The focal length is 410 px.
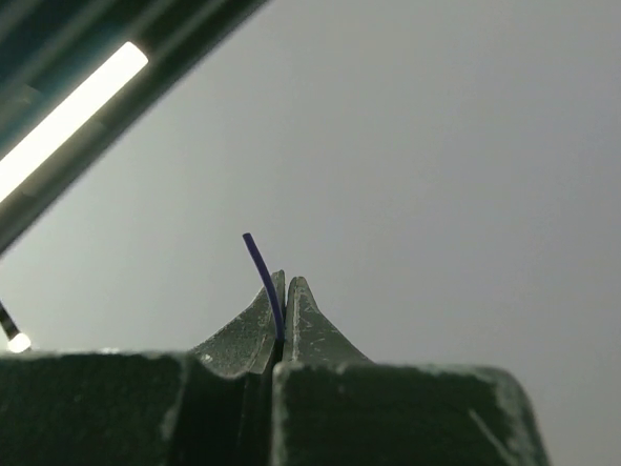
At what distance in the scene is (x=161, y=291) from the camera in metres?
0.662

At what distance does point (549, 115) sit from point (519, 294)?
24.6 centimetres

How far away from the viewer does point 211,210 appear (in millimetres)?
662

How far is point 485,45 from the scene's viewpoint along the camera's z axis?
59.3 centimetres

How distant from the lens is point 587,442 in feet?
1.626

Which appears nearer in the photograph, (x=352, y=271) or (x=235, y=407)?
(x=235, y=407)

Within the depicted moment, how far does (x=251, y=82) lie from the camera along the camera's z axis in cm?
68.2

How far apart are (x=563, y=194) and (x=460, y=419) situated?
1.997ft

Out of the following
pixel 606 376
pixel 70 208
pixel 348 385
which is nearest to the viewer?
pixel 348 385

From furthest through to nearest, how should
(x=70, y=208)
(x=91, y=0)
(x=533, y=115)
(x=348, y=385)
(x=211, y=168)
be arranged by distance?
(x=91, y=0) > (x=70, y=208) > (x=211, y=168) > (x=533, y=115) > (x=348, y=385)

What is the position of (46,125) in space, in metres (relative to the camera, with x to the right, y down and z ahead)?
(-1.016, -0.413, 1.563)

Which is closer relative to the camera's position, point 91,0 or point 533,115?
point 533,115

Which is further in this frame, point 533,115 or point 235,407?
point 533,115

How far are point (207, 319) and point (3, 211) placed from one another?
5.270 feet

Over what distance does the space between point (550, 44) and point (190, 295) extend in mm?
639

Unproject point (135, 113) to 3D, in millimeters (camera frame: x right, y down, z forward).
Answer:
(-770, -526, 1792)

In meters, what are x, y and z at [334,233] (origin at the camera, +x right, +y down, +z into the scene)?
(0.036, 0.000, 0.608)

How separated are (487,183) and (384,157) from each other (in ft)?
0.484

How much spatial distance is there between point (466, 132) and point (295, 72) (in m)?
0.283

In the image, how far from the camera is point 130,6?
4.852 feet

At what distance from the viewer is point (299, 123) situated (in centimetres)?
64.9

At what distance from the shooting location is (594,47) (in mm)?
553

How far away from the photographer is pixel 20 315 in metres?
0.724
